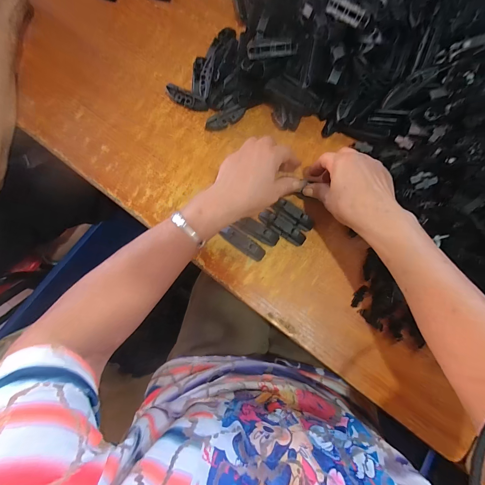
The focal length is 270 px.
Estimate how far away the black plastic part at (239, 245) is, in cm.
37.7
